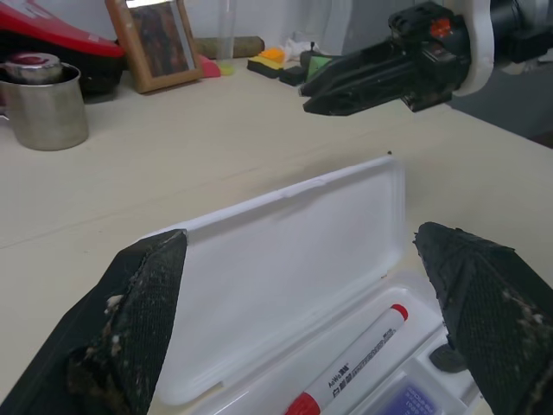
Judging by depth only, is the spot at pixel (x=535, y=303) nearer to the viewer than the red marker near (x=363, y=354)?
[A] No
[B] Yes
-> [B] Yes
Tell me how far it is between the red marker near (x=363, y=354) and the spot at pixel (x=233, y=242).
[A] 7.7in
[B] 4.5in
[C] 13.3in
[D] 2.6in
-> [B] 4.5in
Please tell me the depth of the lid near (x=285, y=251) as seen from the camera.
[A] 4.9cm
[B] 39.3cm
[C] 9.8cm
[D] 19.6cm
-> [D] 19.6cm
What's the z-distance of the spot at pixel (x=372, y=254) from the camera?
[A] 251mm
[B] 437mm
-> [A] 251mm
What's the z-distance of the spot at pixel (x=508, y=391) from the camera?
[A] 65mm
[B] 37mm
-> [A] 65mm
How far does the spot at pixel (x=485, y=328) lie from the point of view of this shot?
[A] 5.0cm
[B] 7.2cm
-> [B] 7.2cm
